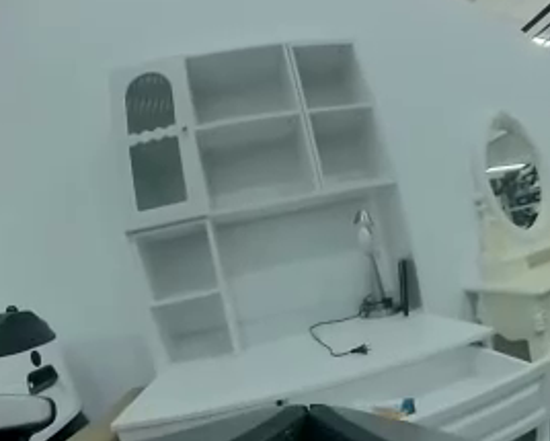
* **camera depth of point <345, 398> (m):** 0.66
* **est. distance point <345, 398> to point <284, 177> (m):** 0.94
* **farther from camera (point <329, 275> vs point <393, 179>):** point <329, 275>
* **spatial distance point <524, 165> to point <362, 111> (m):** 1.10
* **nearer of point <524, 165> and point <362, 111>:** point <362, 111>
